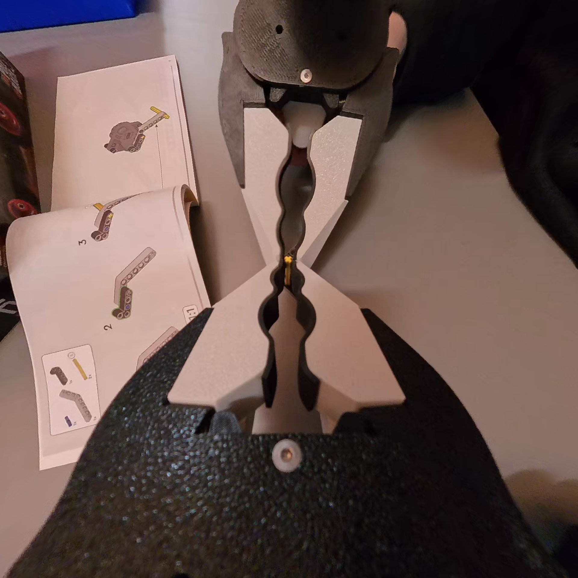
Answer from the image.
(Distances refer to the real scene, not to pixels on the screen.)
distance from the spot at (x=6, y=17) to the spot at (x=477, y=96) - 53.1cm.
deeper of the spot at (x=6, y=17) and the spot at (x=341, y=14) - The spot at (x=6, y=17).
the spot at (x=492, y=384) camera range - 17.2cm.
the spot at (x=487, y=282) distance from lens - 19.3cm.
the spot at (x=477, y=96) camera distance - 25.9cm.
sensor-to-spot at (x=435, y=4) distance - 18.4cm.
